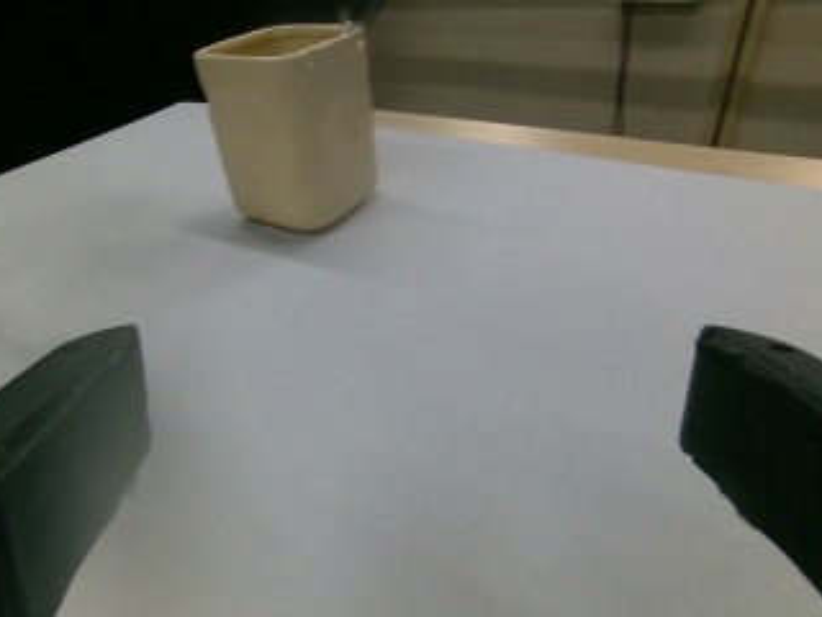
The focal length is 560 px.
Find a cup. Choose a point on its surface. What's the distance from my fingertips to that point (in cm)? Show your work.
Where the fingertips would meet: pixel (408, 340), depth ≈ 11.2 cm
Cup: pixel (283, 75), depth ≈ 29.3 cm
Forward = object depth − fingertip depth = 29.3 − 11.2 = 18.1 cm
Right of the fingertips ≈ -5.1 cm
Down from the fingertips ≈ -12.8 cm
Straight-line distance = √(forward² + right² + down²) = √(18.1² + (-5.1)² + (-12.8)²) = 22.7 cm
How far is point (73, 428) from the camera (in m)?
0.068
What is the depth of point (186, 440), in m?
0.227
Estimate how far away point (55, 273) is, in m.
0.354
